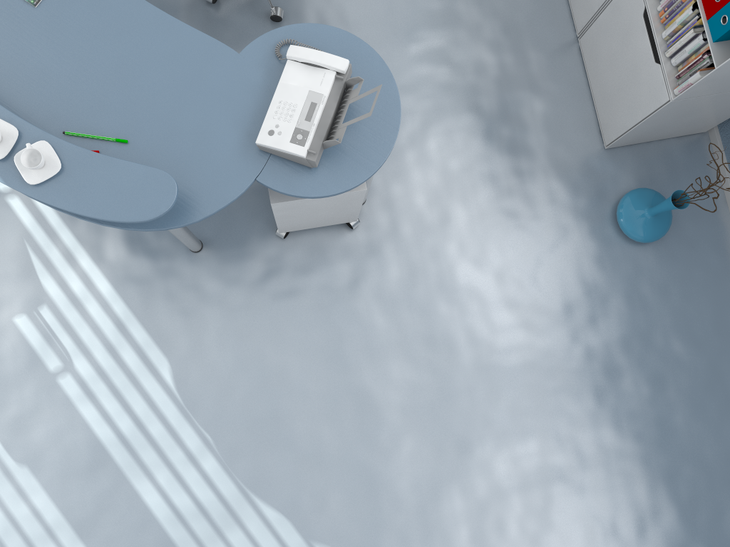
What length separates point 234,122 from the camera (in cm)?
213

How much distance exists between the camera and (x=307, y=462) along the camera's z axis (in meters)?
2.73

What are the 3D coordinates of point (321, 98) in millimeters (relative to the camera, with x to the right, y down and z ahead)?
(-141, -573, 2070)

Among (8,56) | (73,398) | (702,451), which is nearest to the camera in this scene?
(8,56)

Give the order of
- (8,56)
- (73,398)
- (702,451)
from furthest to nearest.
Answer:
1. (702,451)
2. (73,398)
3. (8,56)

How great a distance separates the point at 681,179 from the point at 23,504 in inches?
129

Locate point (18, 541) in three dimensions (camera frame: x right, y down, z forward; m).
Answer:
(-1.42, 1.10, 2.60)

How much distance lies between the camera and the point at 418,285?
2874 mm

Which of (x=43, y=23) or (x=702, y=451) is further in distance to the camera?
(x=702, y=451)

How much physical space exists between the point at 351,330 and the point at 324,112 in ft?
3.56

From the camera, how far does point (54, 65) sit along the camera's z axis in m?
2.10

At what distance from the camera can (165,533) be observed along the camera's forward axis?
8.69 ft

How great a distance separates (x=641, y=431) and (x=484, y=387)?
745mm

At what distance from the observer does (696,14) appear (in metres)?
2.30

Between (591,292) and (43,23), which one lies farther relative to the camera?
(591,292)

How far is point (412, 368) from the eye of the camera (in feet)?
9.26

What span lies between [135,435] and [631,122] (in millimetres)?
2536

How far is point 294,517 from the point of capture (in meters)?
2.70

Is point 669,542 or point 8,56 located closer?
point 8,56

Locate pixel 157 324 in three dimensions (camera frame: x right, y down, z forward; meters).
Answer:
(-0.90, 0.22, 2.76)

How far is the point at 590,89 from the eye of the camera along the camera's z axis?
3062 mm

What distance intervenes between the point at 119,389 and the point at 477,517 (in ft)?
5.41

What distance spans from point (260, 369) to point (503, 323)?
3.65ft
